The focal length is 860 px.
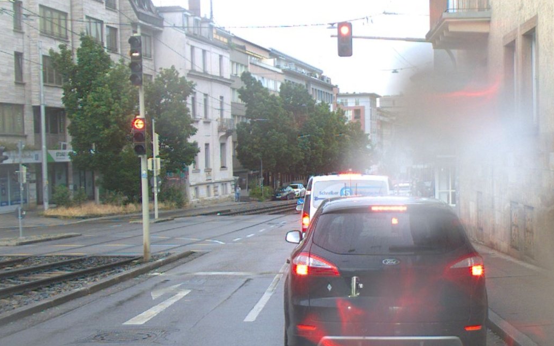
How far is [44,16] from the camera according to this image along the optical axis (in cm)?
5935

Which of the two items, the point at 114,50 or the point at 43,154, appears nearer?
the point at 43,154

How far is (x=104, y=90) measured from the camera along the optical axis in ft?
178

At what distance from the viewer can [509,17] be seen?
58.8ft

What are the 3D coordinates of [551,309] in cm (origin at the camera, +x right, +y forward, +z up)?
(324, 994, -154)

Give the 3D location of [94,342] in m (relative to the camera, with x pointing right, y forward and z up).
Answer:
(-1.87, 9.12, -1.67)

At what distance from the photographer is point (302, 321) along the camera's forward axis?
277 inches

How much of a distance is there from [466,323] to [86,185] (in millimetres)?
60456

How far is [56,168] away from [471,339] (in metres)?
57.3

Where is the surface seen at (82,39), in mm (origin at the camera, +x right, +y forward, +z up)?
(-13618, 62909, 8975)

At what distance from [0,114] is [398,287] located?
52.1 meters

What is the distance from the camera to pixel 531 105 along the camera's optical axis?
54.4 feet

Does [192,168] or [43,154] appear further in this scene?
[192,168]

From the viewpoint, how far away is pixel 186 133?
66.8 metres

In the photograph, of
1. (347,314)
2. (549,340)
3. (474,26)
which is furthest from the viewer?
(474,26)

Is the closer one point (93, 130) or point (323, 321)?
point (323, 321)

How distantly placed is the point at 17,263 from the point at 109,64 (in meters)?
35.7

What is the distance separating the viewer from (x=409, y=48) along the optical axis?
26.1 m

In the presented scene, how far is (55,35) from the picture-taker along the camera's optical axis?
60.4 meters

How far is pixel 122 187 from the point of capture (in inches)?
2410

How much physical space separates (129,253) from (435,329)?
1858 centimetres

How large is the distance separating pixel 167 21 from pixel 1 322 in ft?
218

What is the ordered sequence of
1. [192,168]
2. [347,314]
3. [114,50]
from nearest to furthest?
1. [347,314]
2. [114,50]
3. [192,168]
